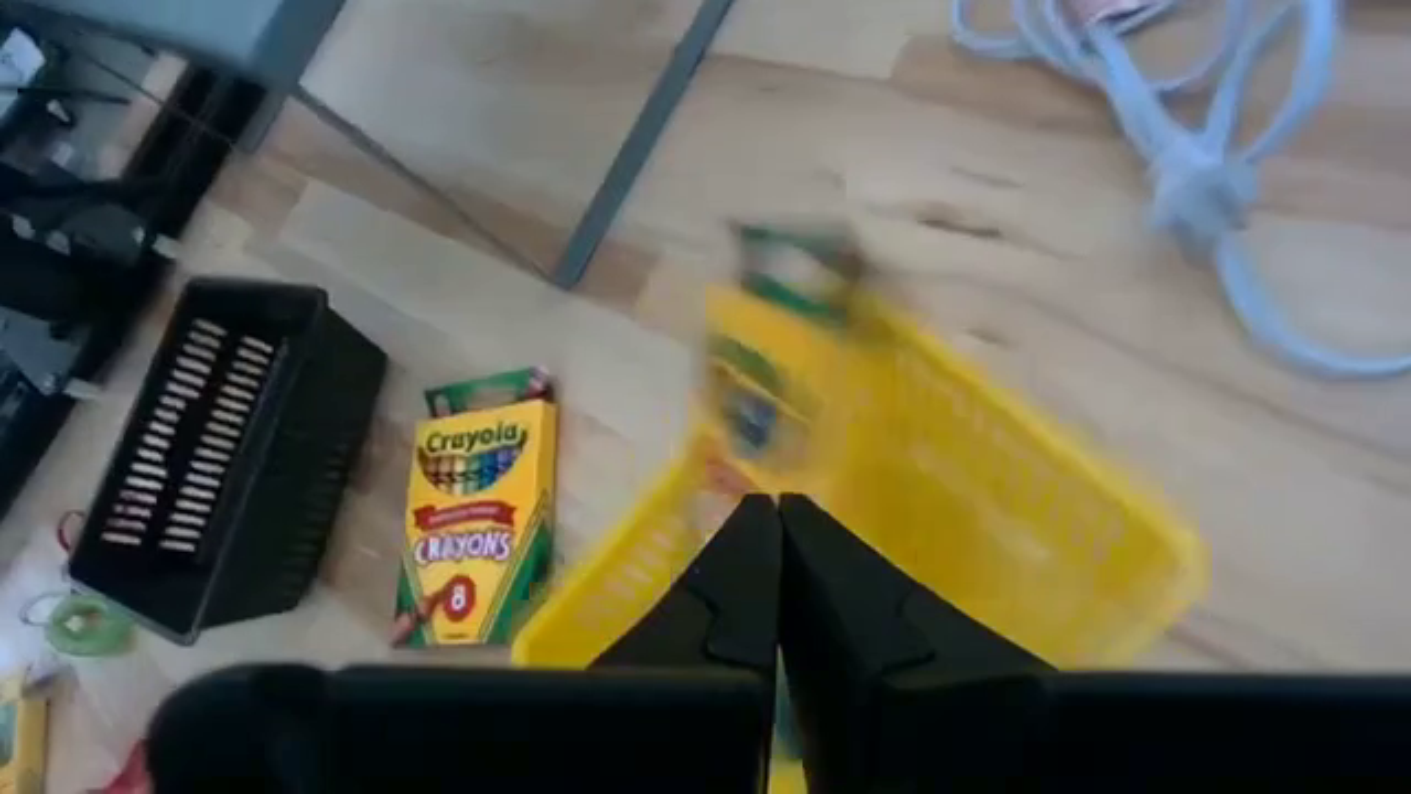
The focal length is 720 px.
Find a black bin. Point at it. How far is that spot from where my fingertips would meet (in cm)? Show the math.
Where the fingertips would meet: pixel (776, 523), depth ≈ 10.9 cm
Black bin: pixel (212, 510), depth ≈ 37.4 cm
Forward = object depth − fingertip depth = 37.4 − 10.9 = 26.5 cm
Right of the fingertips ≈ -27.1 cm
Down from the fingertips ≈ 3.9 cm
Distance = √(forward² + right² + down²) = √(26.5² + (-27.1)² + 3.9²) = 38.1 cm
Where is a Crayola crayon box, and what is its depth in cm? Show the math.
Pixel: (477, 550)
Edge pixels: (469, 642), (483, 409)
Size in the image = √((483 − 469)² + (642 − 409)²) = 233 px
Real size ≈ 9.6 cm
Distance from the camera = focal length × real size / size in the image = 720 × 9.6 / 233 = 29.7 cm
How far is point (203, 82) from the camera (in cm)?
50.2
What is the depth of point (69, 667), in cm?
39.8
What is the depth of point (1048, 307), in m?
0.23
